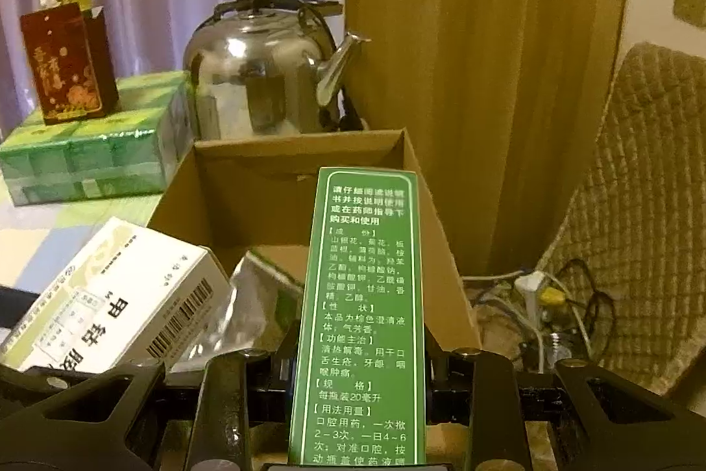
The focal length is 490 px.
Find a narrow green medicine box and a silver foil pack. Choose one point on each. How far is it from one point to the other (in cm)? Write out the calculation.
Narrow green medicine box: at (361, 312), depth ≈ 10.5 cm
Silver foil pack: at (254, 292), depth ≈ 34.8 cm
Offset in the image plane ≈ 8.4 cm
Depth offset = 34.8 - 10.5 = 24.3 cm
Total distance = sqrt(offset in the image plane^2 + depth offset^2) = sqrt(8.4^2 + 24.3^2) = 25.7 cm
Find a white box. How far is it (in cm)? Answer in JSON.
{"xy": [124, 305], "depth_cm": 16.7}
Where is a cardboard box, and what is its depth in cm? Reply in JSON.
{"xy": [306, 156], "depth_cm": 46.1}
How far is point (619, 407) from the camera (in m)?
0.073
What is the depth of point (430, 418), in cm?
9.4
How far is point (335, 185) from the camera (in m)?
0.128
